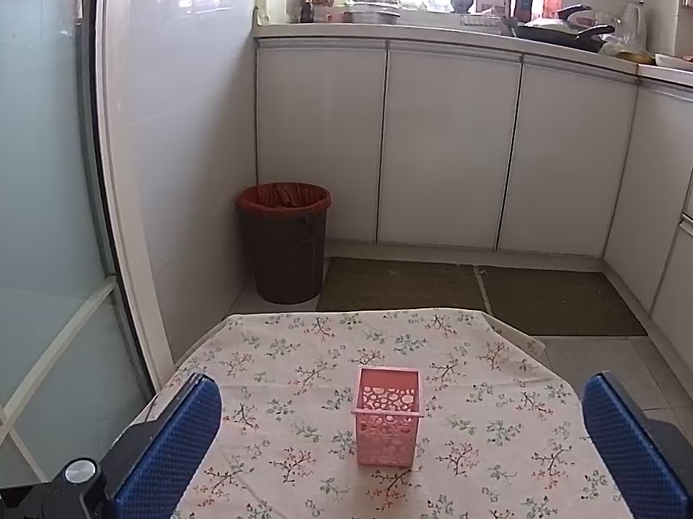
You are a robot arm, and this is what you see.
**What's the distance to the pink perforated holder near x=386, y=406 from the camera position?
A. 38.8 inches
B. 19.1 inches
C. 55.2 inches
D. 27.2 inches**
B

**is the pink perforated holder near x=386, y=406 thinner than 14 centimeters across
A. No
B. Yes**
B

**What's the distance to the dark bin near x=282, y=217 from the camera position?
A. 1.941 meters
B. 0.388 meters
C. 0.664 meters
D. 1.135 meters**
D

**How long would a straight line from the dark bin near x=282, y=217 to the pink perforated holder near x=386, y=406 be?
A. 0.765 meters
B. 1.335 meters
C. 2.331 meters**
A

